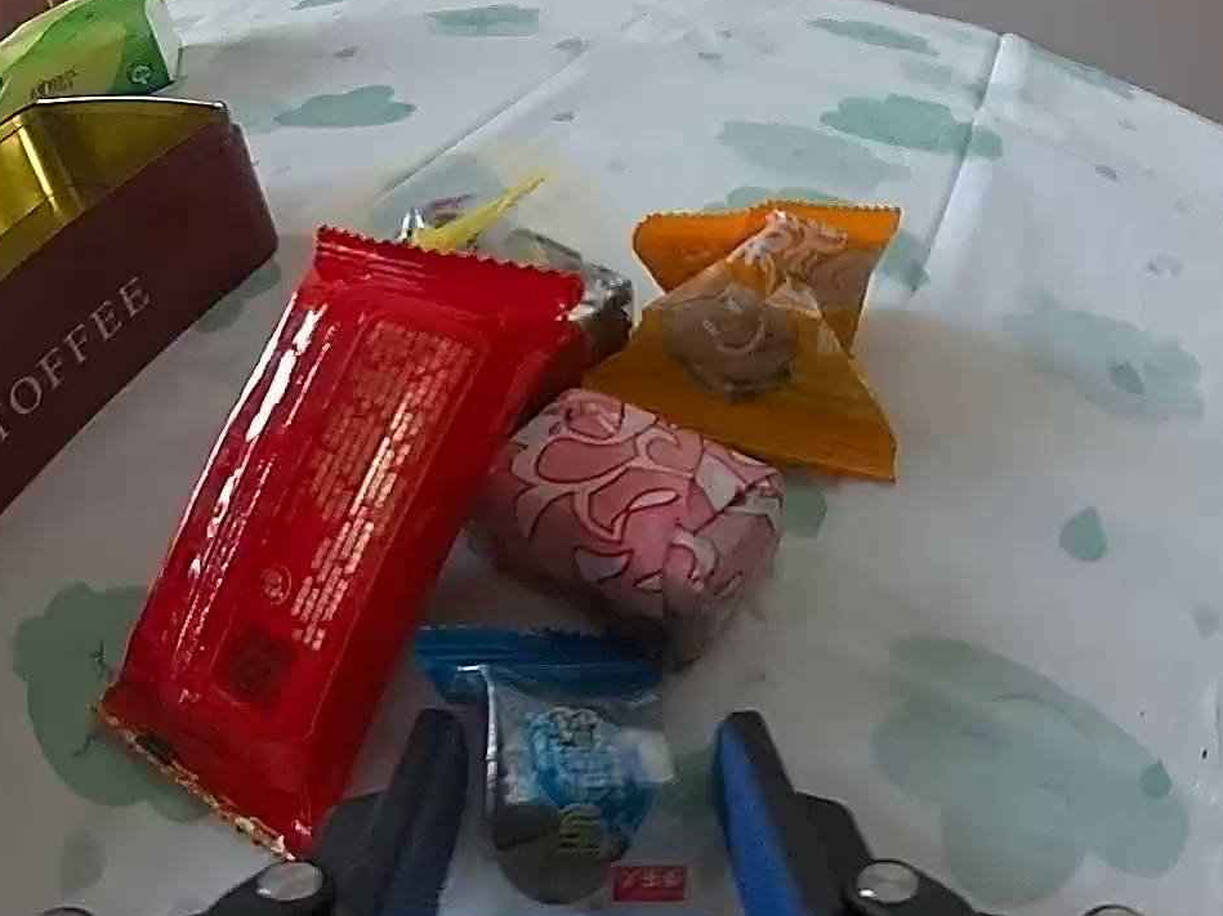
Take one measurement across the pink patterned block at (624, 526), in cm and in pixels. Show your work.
True size ≈ 3.3 cm
Edges: (585, 597), (679, 428)
Size in pixels = √((679 − 585)² + (597 − 428)²) = 193 px
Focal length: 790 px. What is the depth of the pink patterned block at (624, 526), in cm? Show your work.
Distance = focal length × true size / size in pixels = 790 × 3.3 / 193 = 13.5 cm
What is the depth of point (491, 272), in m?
0.134
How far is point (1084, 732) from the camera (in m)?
0.122
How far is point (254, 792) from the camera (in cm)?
12.2
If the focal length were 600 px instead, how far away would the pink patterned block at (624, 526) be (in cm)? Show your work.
Distance = focal length × true size / size in pixels = 600 × 3.3 / 193 = 10.3 cm
